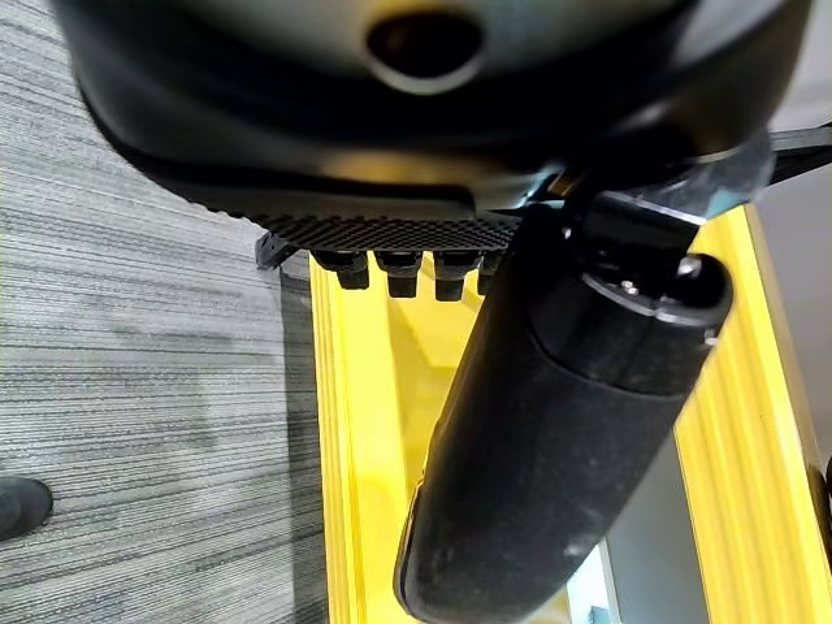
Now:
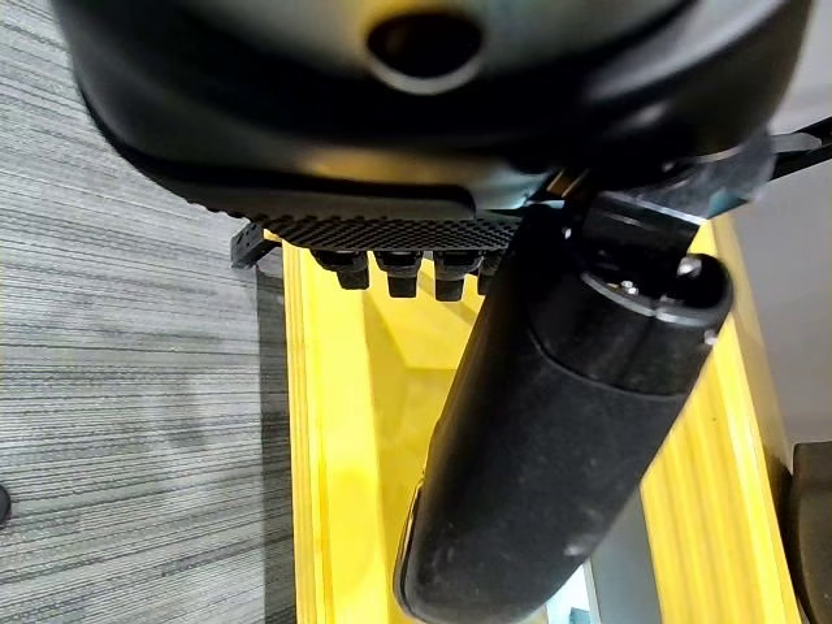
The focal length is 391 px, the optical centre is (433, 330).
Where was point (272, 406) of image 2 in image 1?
[297, 405]
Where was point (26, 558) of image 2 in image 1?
[68, 554]
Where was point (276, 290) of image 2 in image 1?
[299, 291]
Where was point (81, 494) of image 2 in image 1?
[119, 492]
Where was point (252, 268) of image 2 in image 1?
[276, 270]
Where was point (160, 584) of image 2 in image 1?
[194, 579]
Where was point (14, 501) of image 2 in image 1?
[56, 498]
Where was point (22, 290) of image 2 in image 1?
[59, 294]
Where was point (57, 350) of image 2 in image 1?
[94, 352]
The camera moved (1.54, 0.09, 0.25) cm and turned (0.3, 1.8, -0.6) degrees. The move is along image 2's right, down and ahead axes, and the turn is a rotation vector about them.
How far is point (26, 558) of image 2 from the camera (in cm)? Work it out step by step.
Same point in image 1: (68, 554)
Lens distortion: too large to triangulate
Estimated depth ≈ 40.8 cm
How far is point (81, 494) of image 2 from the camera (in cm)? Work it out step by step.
Same point in image 1: (119, 492)
Lens distortion: small
With the camera's turn undone = (119, 492) rotated by (-0.3, -1.8, 0.6) degrees = (96, 495)
Shift in x = 96 − 81 = 15 px
Pixels from centre = 96 − 433 = -337 px
Depth = (focal length × move right − pixels from centre × move ahead) / shift = (391 × 1.54 − (-337) × 0.25) / 15 = (602.14 − (-84.25)) / 15 = 686.39 / 15 = 45.8 cm
